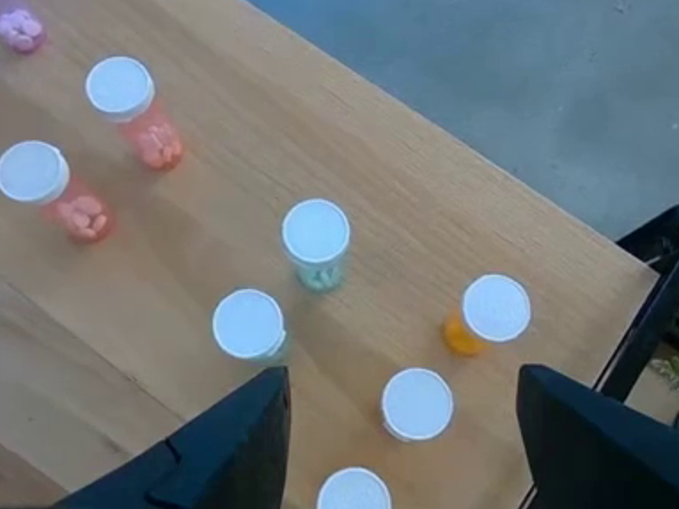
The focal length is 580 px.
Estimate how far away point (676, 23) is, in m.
1.511
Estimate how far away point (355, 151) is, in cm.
29.8
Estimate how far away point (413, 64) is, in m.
1.429
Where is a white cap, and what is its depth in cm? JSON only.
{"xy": [353, 502], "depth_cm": 20.4}
